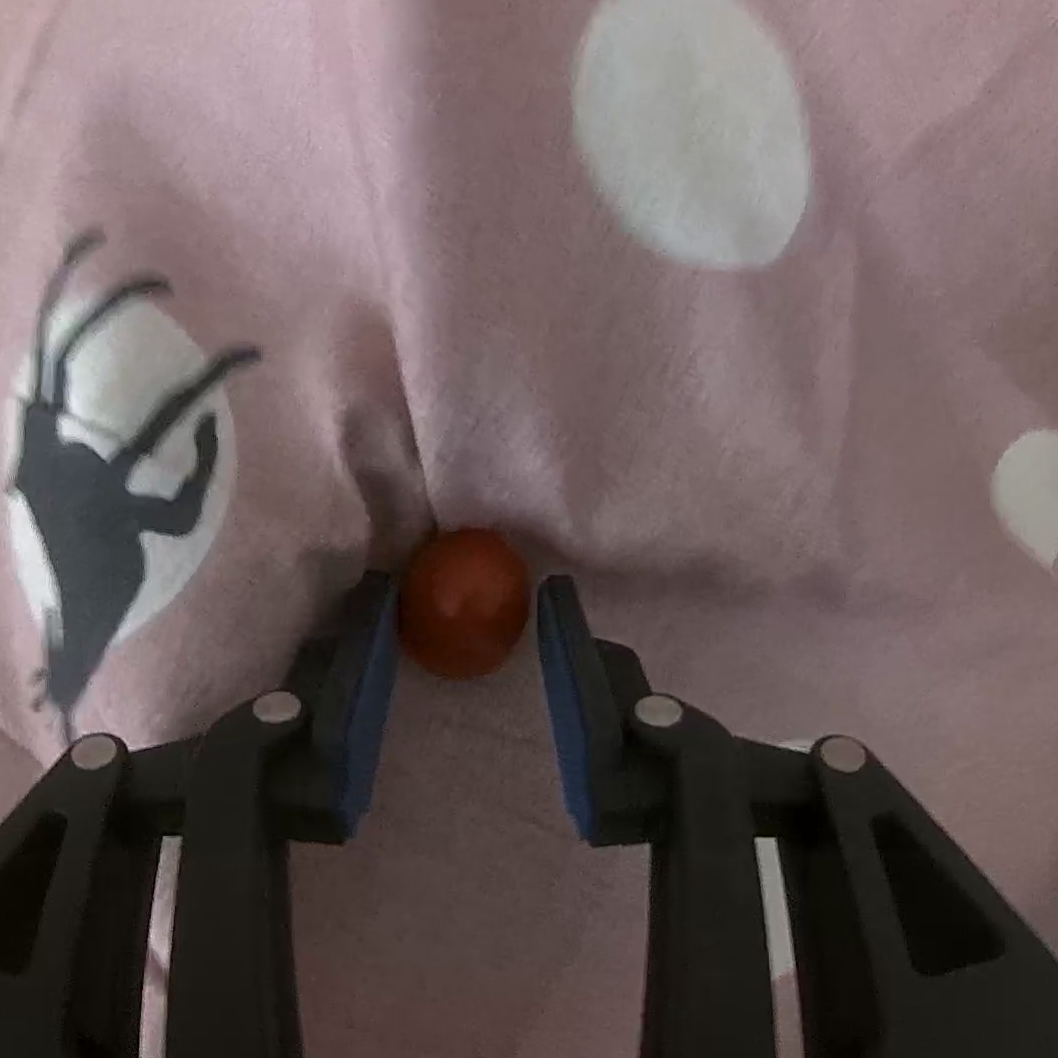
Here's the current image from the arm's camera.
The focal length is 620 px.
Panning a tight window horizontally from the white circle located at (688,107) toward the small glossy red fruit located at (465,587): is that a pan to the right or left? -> Left.
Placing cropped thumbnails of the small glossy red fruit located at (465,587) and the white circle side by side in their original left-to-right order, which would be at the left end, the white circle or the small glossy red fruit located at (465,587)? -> The small glossy red fruit.
